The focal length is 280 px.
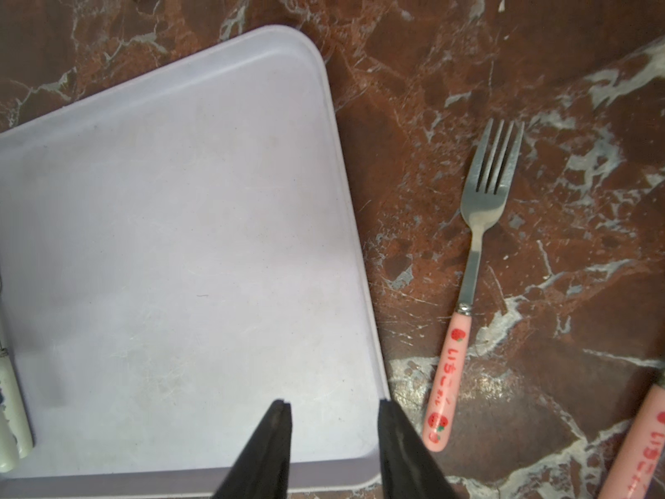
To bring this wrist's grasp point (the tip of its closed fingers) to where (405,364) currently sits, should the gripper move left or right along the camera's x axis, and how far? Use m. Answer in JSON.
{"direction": "right", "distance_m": 0.045}

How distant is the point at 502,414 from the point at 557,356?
0.148 ft

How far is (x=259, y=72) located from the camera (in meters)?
0.182

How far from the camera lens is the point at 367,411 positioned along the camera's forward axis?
0.183 m

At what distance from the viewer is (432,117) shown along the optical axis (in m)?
0.165

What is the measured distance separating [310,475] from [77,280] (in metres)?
0.227

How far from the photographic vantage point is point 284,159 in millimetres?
183

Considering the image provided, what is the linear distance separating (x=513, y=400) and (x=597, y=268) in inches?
3.34

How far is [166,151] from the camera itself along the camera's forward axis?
201 mm

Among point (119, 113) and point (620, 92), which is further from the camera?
point (119, 113)

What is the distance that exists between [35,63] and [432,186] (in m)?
0.317

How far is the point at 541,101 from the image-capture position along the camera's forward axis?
15.3 centimetres

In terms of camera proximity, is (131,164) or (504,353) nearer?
(504,353)

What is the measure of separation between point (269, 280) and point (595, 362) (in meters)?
0.198

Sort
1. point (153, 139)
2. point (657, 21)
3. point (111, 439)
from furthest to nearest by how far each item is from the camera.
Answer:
point (111, 439), point (153, 139), point (657, 21)

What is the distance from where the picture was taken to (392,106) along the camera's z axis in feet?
0.556

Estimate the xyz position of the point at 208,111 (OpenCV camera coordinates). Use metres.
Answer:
(-0.085, -0.088, 0.192)

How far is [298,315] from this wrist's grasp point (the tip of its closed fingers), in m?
0.097

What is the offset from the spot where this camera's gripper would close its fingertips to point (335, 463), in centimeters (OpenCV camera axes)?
(0.0, 8.3, 9.3)

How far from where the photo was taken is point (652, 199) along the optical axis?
14.6cm

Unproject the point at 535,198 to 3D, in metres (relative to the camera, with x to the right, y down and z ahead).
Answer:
(0.115, -0.027, 0.157)

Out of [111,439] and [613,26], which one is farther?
[111,439]

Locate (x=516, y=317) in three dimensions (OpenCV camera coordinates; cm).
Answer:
(10.8, 3.7, 16.3)

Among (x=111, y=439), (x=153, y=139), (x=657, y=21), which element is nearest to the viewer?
(x=657, y=21)

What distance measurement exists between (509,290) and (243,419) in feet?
0.641

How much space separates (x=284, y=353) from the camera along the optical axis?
19.2cm

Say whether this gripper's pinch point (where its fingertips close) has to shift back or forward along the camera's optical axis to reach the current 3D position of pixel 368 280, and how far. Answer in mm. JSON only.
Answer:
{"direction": "forward", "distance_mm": 84}
